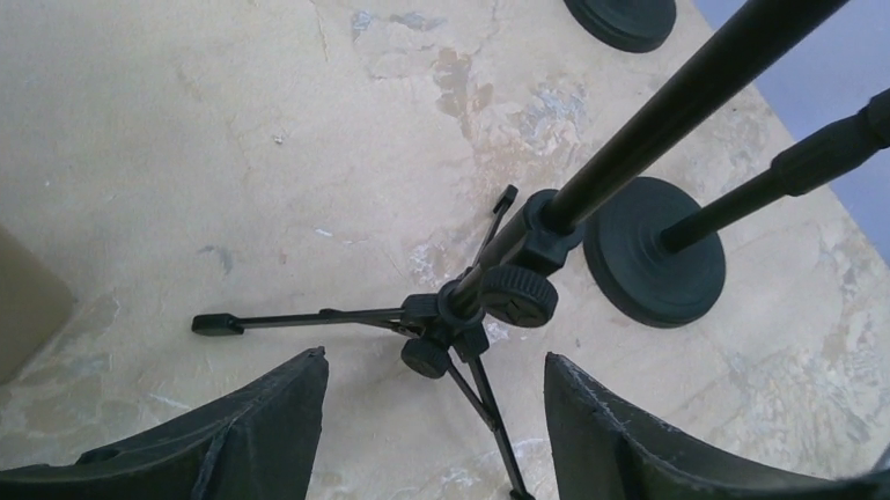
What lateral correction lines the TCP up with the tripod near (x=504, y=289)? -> right 19 mm
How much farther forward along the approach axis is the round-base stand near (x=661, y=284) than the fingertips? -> 136 mm
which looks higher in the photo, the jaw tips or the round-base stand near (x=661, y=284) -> the round-base stand near (x=661, y=284)
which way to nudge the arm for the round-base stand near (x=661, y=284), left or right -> right
